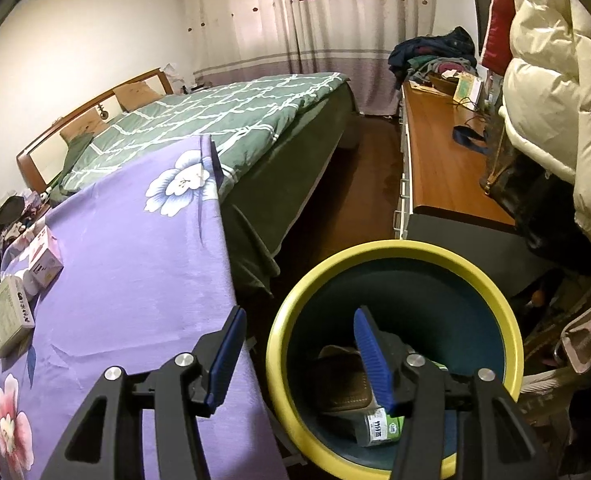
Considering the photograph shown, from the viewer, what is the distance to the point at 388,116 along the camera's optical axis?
2331 mm

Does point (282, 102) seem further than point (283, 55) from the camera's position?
No

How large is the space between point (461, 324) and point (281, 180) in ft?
2.467

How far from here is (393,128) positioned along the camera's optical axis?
2.211 m

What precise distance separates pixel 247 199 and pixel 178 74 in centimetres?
295.4

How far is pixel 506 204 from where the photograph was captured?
414 millimetres

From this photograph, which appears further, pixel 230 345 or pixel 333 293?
pixel 333 293

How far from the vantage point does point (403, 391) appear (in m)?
0.060

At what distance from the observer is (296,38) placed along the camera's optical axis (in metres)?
2.077

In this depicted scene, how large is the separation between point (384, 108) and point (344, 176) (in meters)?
1.283

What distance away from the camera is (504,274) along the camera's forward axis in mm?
476

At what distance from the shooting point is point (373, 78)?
209.8cm

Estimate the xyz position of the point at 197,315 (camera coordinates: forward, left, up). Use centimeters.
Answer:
(16.1, 6.9, -5.2)

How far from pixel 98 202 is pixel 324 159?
109.8 cm

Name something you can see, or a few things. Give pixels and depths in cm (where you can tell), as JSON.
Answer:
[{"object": "wooden desk", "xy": [444, 155], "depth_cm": 61.1}, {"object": "yellow-rimmed bin", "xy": [395, 249], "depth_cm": 24.3}, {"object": "cream puffer coat", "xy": [566, 106]}, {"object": "box", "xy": [7, 318]}, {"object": "green cup", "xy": [383, 426]}]

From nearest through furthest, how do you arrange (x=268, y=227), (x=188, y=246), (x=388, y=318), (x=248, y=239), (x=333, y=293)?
(x=188, y=246)
(x=333, y=293)
(x=388, y=318)
(x=248, y=239)
(x=268, y=227)

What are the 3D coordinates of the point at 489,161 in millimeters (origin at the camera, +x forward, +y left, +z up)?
(471, -489, 207)

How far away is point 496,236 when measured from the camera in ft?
1.393
